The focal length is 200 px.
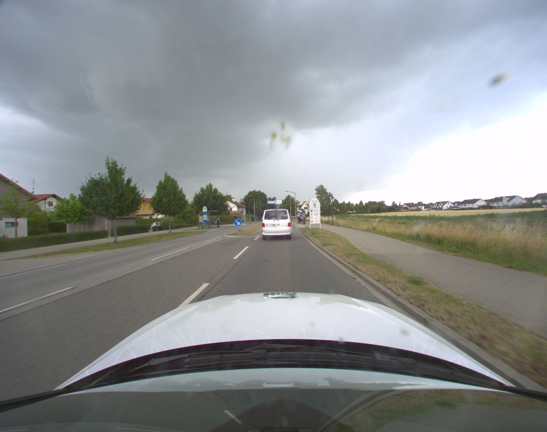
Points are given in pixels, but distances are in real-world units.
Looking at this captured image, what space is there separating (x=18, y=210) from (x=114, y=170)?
21.6 m

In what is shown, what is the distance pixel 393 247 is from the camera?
8.81m

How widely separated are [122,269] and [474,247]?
38.6ft

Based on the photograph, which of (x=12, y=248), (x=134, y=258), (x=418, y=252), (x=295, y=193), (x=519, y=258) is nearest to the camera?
(x=519, y=258)

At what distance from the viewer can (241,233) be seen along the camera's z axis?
17.4 meters

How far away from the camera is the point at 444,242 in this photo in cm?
854

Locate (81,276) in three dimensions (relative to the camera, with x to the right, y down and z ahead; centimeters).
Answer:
(-555, 174, 579)

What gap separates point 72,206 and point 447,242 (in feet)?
103

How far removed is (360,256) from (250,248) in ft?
16.4

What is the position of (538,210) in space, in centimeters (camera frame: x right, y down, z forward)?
(4890, -82, 3828)

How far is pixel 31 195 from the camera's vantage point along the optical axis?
2688cm

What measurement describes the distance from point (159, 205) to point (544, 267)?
25241 millimetres

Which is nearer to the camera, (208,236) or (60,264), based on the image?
(60,264)

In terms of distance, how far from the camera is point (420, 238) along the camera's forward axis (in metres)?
10.2

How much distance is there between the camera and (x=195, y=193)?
33.1 meters

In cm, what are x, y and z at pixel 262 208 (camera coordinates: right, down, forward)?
(-501, -228, 7067)

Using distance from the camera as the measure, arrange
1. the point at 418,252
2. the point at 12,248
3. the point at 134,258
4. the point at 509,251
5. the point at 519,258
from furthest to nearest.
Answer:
the point at 12,248
the point at 134,258
the point at 418,252
the point at 509,251
the point at 519,258

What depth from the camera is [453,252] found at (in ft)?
23.9

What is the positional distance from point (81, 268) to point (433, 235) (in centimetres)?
1408

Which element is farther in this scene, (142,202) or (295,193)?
(295,193)

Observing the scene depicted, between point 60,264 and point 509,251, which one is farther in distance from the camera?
point 60,264

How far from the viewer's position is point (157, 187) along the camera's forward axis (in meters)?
22.1

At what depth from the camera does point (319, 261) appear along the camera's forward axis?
6735 millimetres
